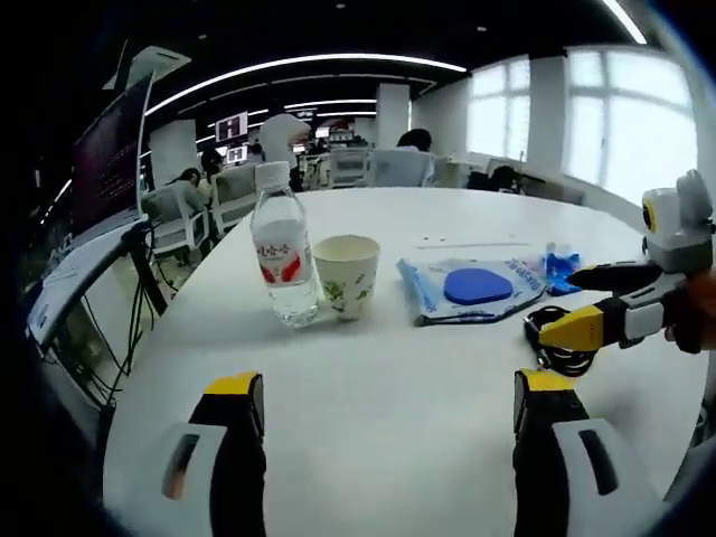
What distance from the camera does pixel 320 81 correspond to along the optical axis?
12.544 feet

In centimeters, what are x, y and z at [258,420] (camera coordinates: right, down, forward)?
(-5.0, 5.9, 7.4)

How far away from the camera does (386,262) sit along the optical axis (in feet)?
1.275

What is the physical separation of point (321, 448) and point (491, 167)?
10.127ft

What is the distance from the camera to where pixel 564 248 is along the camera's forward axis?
0.361 meters

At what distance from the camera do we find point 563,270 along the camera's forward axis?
0.344m

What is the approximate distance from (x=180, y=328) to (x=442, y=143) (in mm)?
5598

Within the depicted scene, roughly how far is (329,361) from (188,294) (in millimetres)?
287

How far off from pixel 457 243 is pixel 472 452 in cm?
39.2

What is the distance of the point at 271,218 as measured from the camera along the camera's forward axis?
0.622ft

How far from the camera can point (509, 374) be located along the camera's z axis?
0.647ft

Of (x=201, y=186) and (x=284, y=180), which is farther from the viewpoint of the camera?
(x=201, y=186)

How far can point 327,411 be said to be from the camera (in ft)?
0.560

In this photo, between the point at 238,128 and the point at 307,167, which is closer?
the point at 238,128

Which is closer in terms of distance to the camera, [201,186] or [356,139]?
[201,186]

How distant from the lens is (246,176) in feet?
5.404

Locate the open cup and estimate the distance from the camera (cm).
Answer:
(346, 275), 23.0 cm

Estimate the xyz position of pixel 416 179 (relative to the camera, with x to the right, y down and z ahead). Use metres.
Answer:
(0.243, -0.676, 1.557)

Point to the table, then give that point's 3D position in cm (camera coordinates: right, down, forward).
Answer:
[369, 380], at (-1.1, 9.4, 20.0)

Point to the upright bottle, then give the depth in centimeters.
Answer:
[282, 256], 20.4 centimeters
